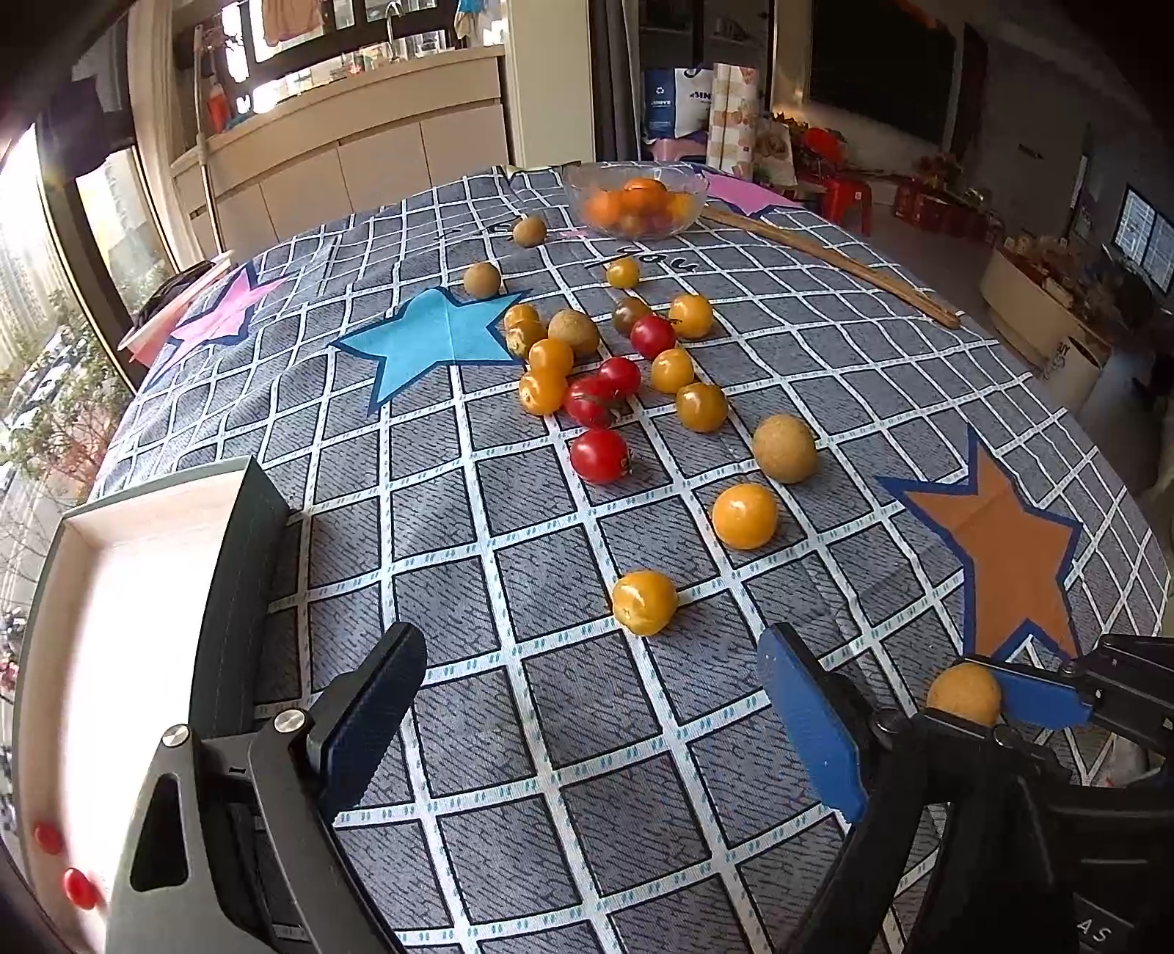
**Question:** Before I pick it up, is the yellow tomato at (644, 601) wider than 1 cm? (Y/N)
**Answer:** Y.

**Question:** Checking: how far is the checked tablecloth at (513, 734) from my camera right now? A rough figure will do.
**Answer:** 12 cm.

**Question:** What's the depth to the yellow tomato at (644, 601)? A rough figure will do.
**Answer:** 13 cm.

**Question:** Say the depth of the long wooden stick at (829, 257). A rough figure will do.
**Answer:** 31 cm.

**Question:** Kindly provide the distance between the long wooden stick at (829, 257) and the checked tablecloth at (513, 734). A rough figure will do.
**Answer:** 41 cm.

